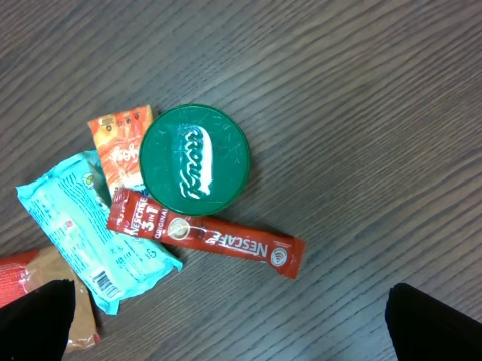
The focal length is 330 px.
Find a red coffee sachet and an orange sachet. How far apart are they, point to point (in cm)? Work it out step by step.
Red coffee sachet: at (205, 233), depth ≈ 25.1 cm
Orange sachet: at (119, 140), depth ≈ 25.0 cm
Offset across the image ≈ 9.7 cm
Depth offset = 25.1 - 25.0 = 0.1 cm
Distance = √(offset across the image² + depth offset²) = √(9.7² + 0.1²) = 9.7 cm
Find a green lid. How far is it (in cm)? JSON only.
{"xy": [193, 159], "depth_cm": 19.1}
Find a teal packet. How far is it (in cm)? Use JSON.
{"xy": [90, 231], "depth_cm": 25.9}
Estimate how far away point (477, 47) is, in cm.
25.7
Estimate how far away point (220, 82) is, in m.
0.27
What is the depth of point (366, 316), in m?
0.28
